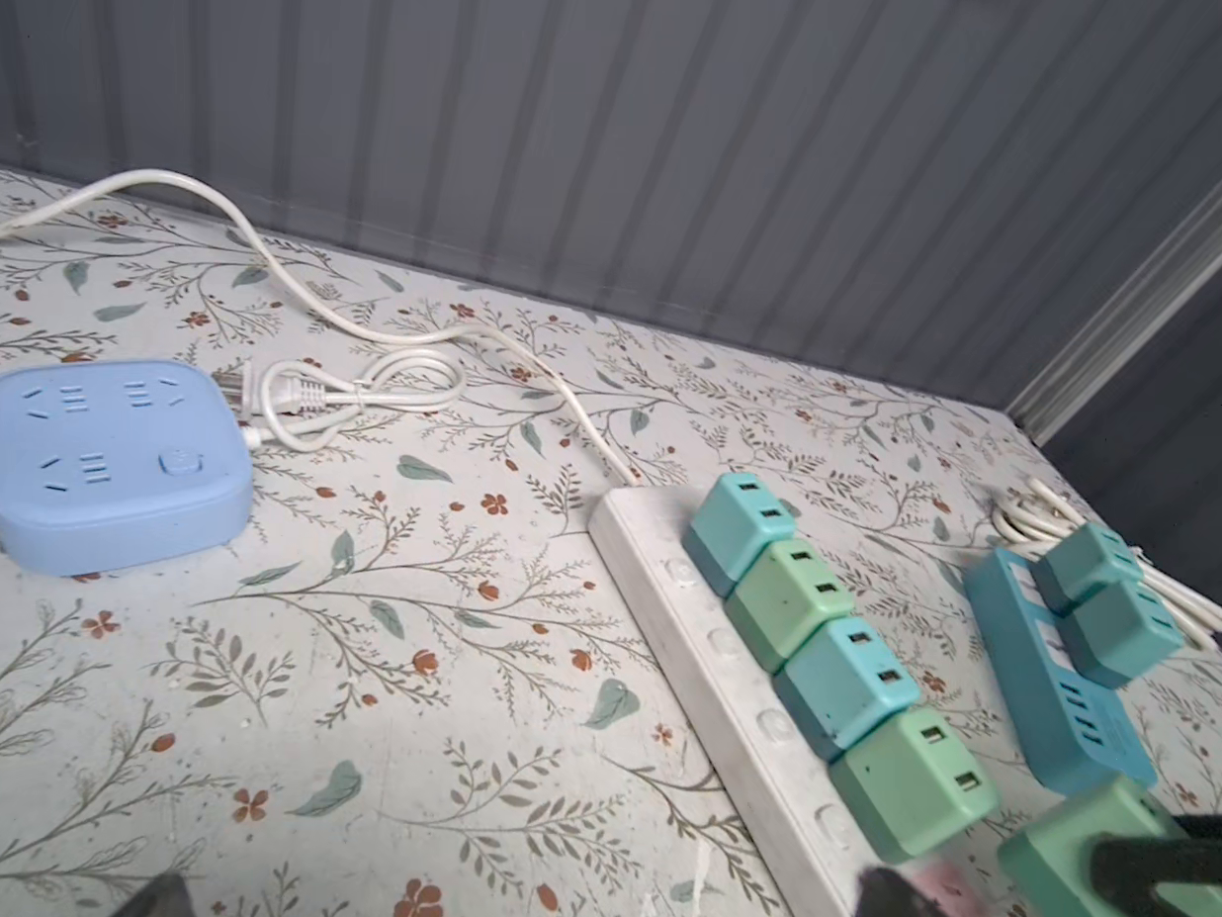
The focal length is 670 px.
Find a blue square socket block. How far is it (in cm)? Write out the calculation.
Position in the image: (742, 518)
Opposite edges: (695, 563), (770, 493)
Size in the image = sqrt((770 - 695)**2 + (563 - 493)**2) = 103 px
Real size ~ 5.0 cm
Distance from the camera = focal length * real size / size in the image = 670 * 5.0 / 103 = 32.5 cm
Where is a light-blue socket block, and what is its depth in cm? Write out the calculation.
Position in the image: (841, 687)
Opposite edges: (792, 717), (889, 650)
Size in the image = sqrt((889 - 792)**2 + (717 - 650)**2) = 118 px
Real size ~ 4.9 cm
Distance from the camera = focal length * real size / size in the image = 670 * 4.9 / 118 = 27.8 cm
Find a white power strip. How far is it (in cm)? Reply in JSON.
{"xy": [802, 828], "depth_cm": 26.7}
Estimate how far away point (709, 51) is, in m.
0.49
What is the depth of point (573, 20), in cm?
46.7
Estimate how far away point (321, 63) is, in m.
0.47
